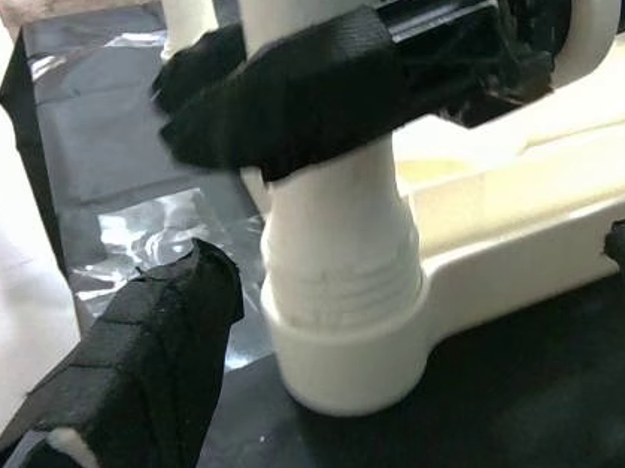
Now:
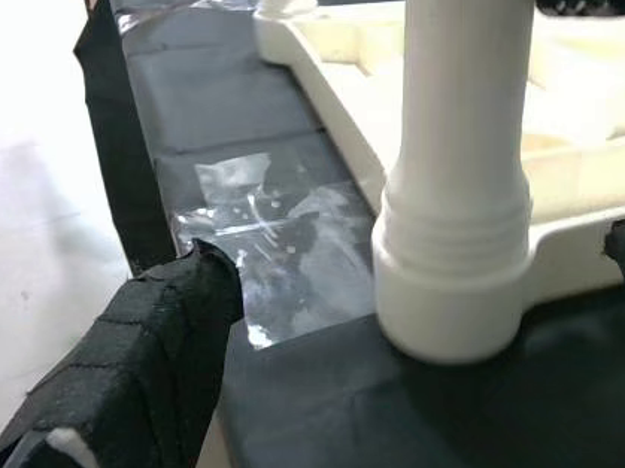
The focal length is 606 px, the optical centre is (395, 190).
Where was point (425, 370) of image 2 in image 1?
[318, 410]
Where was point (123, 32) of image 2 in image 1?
[35, 78]
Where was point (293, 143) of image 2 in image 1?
[201, 182]
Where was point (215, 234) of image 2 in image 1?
[114, 287]
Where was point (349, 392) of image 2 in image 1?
[239, 442]
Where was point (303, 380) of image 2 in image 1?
hidden
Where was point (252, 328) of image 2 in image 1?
hidden
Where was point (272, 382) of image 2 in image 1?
hidden
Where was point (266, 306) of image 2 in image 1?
hidden
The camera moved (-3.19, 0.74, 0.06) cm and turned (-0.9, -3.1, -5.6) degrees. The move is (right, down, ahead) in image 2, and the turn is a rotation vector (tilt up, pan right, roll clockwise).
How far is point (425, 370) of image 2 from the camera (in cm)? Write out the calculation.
Match in image 1: (318, 410)
Lens distortion: small
With the camera's turn undone = (318, 410) rotated by (0.9, 3.1, 5.6) degrees = (331, 391)
Disparity in x = 331 - 425 = -94 px
Pixels from centre = 331 - 395 = -64 px
Depth = (focal length * move right - pixels from centre * move ahead) / disparity = (606 * (-3.19) - (-64) * 0.06) / (-94) = (-1933.14 - (-3.84)) / (-94) = -1929.3 / (-94) = 20.5 cm
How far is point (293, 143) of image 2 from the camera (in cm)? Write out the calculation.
Match in image 1: (201, 182)
Lens distortion: small
With the camera's turn undone = (201, 182) rotated by (0.9, 3.1, 5.6) degrees = (239, 156)
Disparity in x = 239 - 293 = -54 px
Pixels from centre = 239 - 395 = -156 px
Depth = (focal length * move right - pixels from centre * move ahead) / disparity = (606 * (-3.19) - (-156) * 0.06) / (-54) = (-1933.14 - (-9.36)) / (-54) = -1923.78 / (-54) = 35.6 cm
